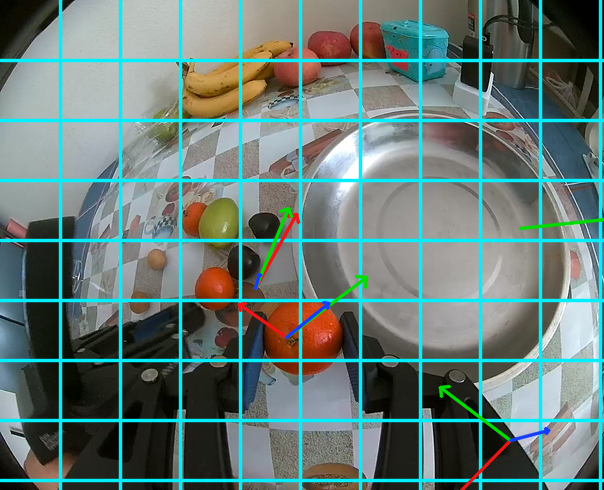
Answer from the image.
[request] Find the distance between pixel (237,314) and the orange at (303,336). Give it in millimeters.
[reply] 111 mm
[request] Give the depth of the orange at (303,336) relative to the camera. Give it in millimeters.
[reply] 98 mm
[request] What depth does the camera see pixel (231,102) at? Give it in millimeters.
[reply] 295 mm
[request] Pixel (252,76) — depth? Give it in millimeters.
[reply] 275 mm
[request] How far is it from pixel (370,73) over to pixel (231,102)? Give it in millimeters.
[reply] 222 mm
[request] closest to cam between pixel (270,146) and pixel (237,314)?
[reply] pixel (237,314)
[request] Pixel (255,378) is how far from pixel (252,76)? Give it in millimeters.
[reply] 390 mm
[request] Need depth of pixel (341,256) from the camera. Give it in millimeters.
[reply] 177 mm
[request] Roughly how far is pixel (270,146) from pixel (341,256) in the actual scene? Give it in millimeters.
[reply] 161 mm
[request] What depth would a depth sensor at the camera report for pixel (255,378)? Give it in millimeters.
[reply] 81 mm
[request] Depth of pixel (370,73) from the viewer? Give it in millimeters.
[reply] 255 mm
